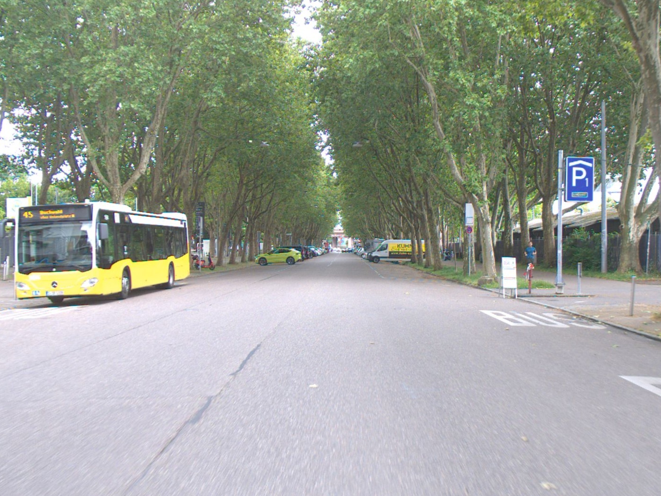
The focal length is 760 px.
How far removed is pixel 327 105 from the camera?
42314mm

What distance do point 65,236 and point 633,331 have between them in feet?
53.7

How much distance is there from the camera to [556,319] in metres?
17.9

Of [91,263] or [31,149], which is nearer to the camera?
[91,263]

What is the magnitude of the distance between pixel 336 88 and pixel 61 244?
25.2 meters

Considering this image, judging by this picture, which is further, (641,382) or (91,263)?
(91,263)

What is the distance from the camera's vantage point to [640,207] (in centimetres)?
3760

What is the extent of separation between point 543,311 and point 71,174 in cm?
4985

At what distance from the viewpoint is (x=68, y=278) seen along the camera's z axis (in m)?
22.9

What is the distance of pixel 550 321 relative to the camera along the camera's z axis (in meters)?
17.2

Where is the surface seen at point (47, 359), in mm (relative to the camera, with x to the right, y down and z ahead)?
(-4075, 1534, 11188)

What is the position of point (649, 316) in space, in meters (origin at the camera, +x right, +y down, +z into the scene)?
(7.59, 1.56, 17.81)

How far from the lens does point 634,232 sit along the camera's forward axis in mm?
37646

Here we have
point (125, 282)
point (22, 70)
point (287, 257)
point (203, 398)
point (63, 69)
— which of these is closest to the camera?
point (203, 398)

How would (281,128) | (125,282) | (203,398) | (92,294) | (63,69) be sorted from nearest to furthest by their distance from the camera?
1. (203,398)
2. (92,294)
3. (125,282)
4. (63,69)
5. (281,128)

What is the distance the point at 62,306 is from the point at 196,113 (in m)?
26.5

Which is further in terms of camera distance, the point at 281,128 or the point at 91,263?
the point at 281,128

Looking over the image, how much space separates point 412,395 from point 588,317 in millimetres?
11834

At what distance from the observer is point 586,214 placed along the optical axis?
240 feet

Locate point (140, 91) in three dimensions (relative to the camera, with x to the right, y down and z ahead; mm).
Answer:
(-8407, -6648, 34286)

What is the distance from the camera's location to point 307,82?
141 feet

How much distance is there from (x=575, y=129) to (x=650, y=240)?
12.4 meters

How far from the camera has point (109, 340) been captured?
537 inches
